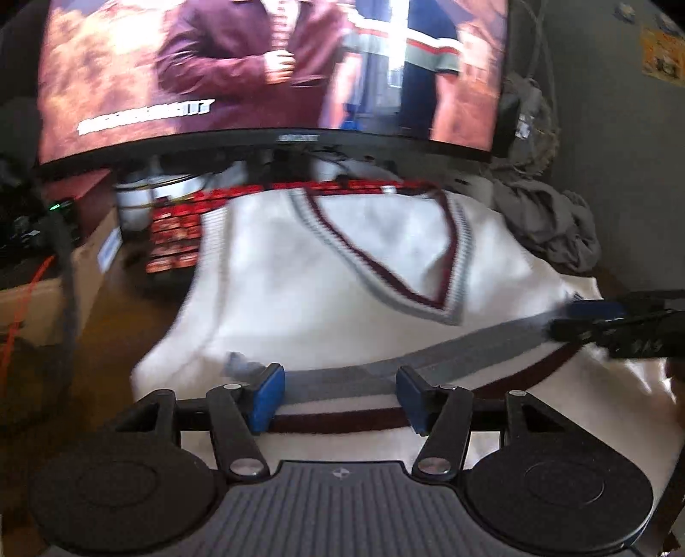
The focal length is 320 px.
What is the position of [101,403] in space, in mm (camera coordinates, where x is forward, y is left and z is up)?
(139, 139, -61)

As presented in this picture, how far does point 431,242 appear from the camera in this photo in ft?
0.954

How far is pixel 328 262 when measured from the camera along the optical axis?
0.235 meters

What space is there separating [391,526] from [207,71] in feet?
1.175

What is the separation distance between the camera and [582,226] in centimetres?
37.2

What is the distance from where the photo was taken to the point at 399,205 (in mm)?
301

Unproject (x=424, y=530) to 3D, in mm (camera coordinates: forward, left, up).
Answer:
(42, -14, -39)

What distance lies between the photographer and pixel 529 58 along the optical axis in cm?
34.6

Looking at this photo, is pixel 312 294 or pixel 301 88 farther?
pixel 301 88

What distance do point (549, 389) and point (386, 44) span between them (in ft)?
1.254

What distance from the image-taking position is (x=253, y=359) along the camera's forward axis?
0.568 ft

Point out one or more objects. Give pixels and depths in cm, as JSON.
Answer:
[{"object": "large curved television screen", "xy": [274, 69], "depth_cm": 26.3}, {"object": "white V-neck sweater vest", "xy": [308, 274], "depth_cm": 22.4}]

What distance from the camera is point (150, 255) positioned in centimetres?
21.8

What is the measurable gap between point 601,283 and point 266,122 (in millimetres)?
473

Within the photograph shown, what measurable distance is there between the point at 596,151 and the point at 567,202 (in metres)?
0.110

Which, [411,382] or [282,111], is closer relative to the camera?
[411,382]

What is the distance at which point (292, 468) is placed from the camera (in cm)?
6.0

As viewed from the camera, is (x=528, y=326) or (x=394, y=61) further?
(x=394, y=61)
